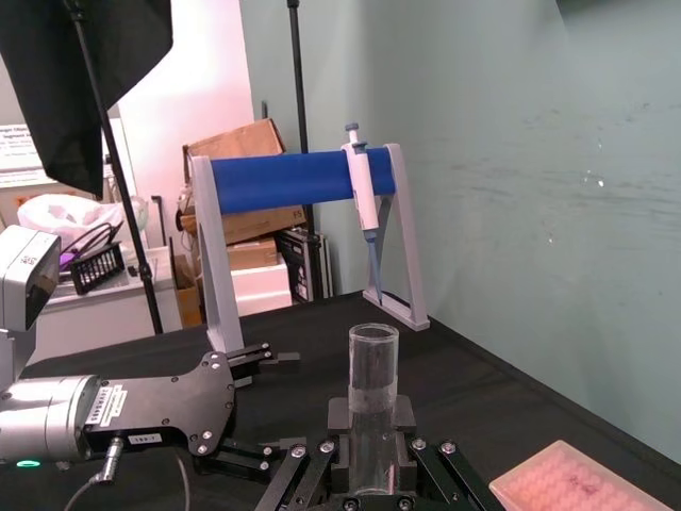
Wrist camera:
I wonder if point (280,244) is further away from the camera than point (659,148). (yes/no) Answer: yes
How far away does point (169,351) sit from the point where this was shot (inches)? Answer: 24.2 in
depth of point (70,101)
In inches, please. Answer: 36.8 in
Tell me whether point (619,410) is closer to the camera than point (203,66). (yes/no) Answer: yes
What's the spatial distance between point (659,148) and point (203,66) (inches)? Answer: 94.4 in
Estimate the camera's range to point (494,272). In inches, please. Answer: 36.6 in
What is the Euclidean distance between point (70,101) and point (619,410) (inches)? Answer: 50.2 in
